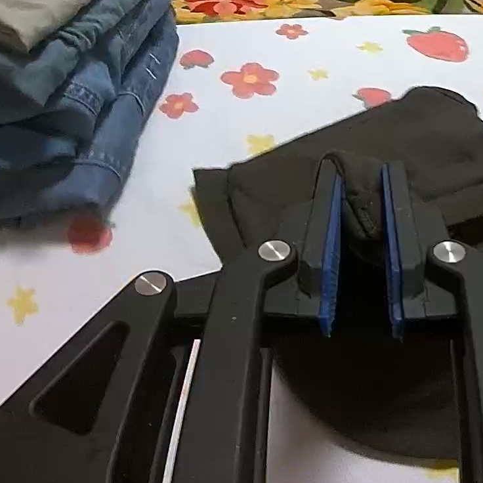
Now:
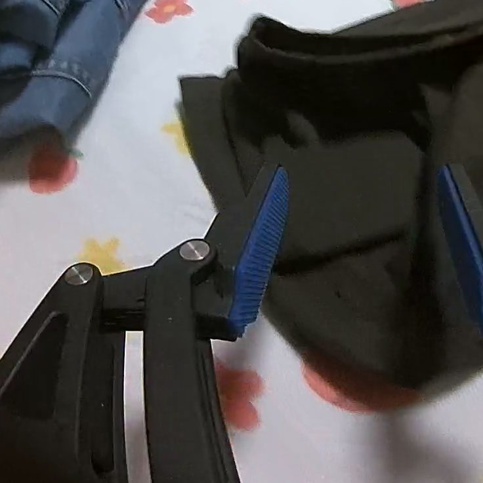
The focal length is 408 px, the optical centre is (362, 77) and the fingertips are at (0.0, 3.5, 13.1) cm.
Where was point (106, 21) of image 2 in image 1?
[130, 117]
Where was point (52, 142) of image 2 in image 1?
[90, 214]
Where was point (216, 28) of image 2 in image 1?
[219, 124]
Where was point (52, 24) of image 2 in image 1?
[91, 123]
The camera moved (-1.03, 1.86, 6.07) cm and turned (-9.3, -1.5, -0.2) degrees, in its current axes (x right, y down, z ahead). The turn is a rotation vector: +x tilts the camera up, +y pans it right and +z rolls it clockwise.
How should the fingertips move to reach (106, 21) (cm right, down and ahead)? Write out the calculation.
Same point in image 1: (130, 117)
Lens distortion: too large to triangulate
Depth: about 19.7 cm
Right of the camera: about -14.5 cm
Down from the camera: about -3.1 cm
Offset = (right, down, depth) - fingertips = (-14.5, -3.1, 19.7) - (0.0, 3.5, 13.1) = (-14.5, -6.6, 6.6) cm
If I closed now, would that point be between the fingertips? no
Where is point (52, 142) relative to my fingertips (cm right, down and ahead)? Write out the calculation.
Same point in image 1: (90, 214)
Lens distortion: too large to triangulate
Depth: about 16.8 cm
Right of the camera: about -16.4 cm
Down from the camera: about 3.4 cm
Offset = (right, down, depth) - fingertips = (-16.4, 3.4, 16.8) - (0.0, 3.5, 13.1) = (-16.4, -0.1, 3.7) cm
If I closed now, would that point be between the fingertips? no
